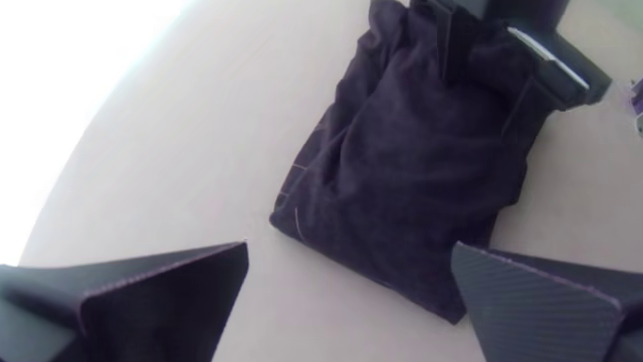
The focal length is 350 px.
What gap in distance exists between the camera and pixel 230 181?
1.001 feet

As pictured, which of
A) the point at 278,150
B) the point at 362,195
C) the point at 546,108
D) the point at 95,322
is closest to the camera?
the point at 95,322

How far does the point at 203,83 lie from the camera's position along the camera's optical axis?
1.124 ft

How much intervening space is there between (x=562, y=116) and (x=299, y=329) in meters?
0.373

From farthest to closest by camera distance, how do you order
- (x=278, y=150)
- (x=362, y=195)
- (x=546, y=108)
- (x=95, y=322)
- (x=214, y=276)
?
(x=278, y=150) > (x=362, y=195) > (x=546, y=108) > (x=214, y=276) > (x=95, y=322)

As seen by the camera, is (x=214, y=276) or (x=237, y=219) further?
(x=237, y=219)

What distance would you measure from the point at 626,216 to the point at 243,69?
480 millimetres

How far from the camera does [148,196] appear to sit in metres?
0.297

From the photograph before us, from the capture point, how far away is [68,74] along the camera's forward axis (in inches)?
13.93

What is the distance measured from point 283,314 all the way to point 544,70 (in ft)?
0.861

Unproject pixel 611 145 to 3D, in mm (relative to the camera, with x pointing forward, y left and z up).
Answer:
(329, -371, 41)

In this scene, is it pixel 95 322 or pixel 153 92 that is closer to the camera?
pixel 95 322

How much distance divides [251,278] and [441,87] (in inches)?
9.27

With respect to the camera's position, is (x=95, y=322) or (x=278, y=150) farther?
(x=278, y=150)

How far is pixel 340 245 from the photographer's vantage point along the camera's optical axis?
0.261m

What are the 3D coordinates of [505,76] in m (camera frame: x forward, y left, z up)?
(0.298, -0.182, 0.103)

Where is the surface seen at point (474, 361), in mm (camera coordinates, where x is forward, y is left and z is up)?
(249, -128, -158)

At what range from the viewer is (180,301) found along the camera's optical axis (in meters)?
0.071

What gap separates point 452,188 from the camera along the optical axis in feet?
0.849

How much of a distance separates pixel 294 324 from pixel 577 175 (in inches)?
13.15

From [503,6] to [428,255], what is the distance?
0.602ft

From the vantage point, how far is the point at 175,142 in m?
0.318

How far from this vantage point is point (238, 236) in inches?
11.30
